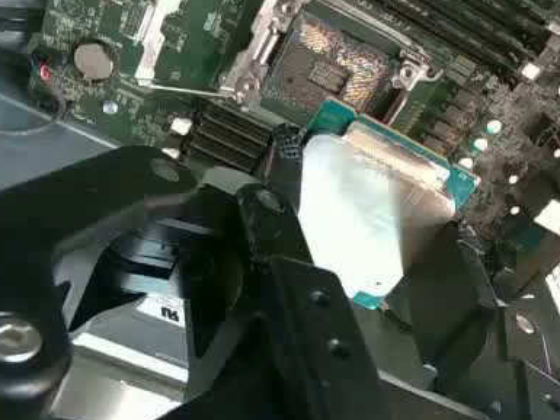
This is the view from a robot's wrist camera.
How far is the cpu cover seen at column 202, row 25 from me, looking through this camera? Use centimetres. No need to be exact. 30
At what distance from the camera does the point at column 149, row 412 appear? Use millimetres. 407
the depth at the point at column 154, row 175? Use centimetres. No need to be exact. 10
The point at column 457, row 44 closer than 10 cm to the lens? nope
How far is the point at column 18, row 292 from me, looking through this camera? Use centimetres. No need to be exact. 7
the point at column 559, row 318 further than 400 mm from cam nope
